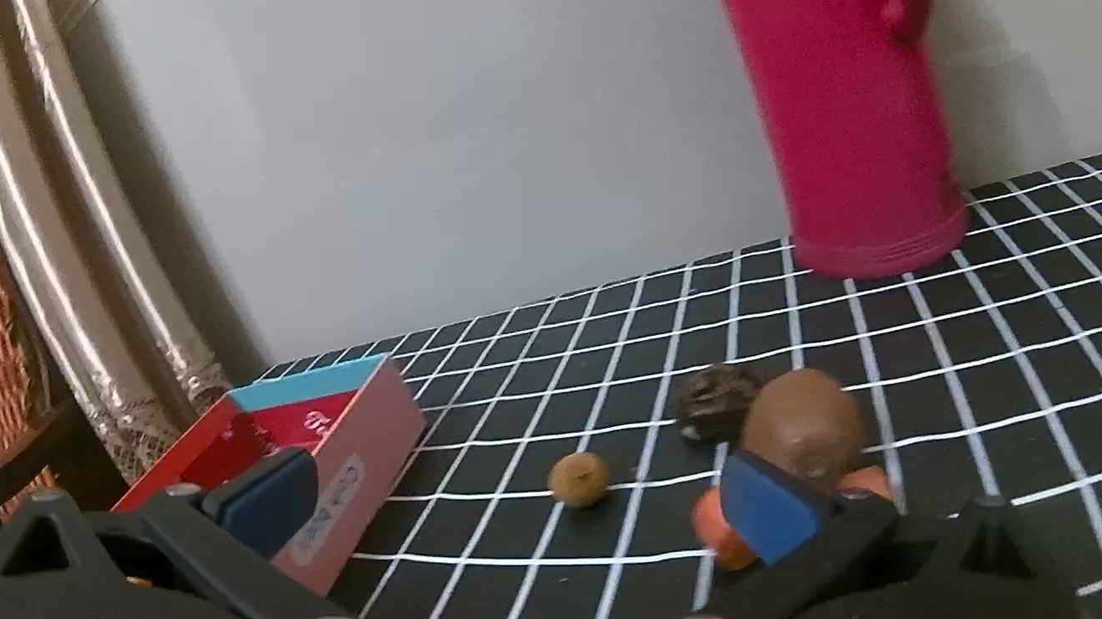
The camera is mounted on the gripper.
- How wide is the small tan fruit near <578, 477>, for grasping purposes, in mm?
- 29 mm
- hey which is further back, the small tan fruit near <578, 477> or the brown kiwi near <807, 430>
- the small tan fruit
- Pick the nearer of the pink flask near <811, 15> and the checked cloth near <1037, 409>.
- the checked cloth
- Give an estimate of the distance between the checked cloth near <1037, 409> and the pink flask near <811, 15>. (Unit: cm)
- 24.0 cm
